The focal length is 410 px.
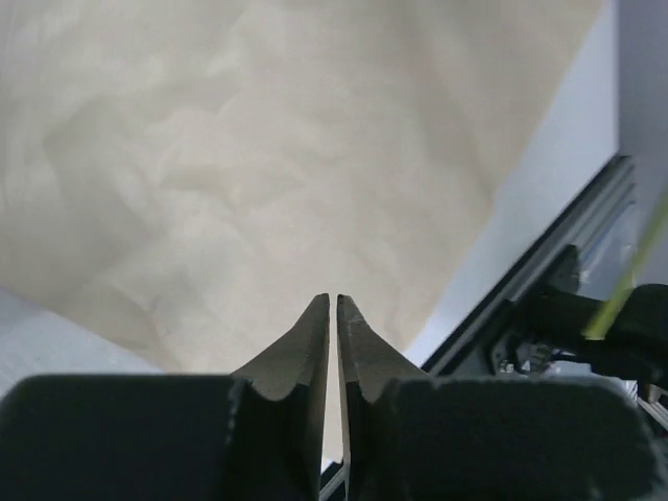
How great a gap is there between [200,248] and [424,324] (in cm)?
20.0

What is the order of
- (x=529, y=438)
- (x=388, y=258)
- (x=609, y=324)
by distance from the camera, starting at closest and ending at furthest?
(x=529, y=438)
(x=388, y=258)
(x=609, y=324)

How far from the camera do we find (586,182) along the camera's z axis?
1.633ft

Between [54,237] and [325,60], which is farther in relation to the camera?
[325,60]

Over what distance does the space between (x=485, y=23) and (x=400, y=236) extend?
0.180 meters

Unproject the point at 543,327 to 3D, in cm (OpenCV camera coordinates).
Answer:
(21.9, 7.4, 43.2)

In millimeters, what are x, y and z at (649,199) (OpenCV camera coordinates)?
(464, -85, 600)

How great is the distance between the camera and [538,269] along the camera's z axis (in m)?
0.454

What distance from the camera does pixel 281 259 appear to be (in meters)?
0.234

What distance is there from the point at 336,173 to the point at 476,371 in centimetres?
26.4

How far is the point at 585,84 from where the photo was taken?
1.457ft

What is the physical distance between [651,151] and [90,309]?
2.254ft

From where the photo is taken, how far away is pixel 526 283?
1.449ft

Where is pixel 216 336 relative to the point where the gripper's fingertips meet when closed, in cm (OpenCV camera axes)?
(-6.2, 2.5, 6.8)

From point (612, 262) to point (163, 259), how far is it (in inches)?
25.42

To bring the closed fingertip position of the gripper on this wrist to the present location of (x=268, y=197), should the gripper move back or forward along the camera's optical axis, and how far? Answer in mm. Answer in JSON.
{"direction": "forward", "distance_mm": 72}

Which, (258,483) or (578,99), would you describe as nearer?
(258,483)

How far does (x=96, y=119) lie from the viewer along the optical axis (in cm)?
16.4

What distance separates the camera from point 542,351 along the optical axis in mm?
462

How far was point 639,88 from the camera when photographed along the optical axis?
527 mm

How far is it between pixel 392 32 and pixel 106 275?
0.216 m

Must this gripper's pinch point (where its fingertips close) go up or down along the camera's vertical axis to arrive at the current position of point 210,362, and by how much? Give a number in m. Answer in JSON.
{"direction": "down", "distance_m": 0.039}

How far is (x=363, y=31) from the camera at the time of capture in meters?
0.241

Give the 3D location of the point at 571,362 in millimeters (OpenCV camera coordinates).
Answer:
(273, 123, 472)

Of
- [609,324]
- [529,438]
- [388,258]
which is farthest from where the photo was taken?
[609,324]

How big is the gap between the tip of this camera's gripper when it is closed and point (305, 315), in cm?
2.9
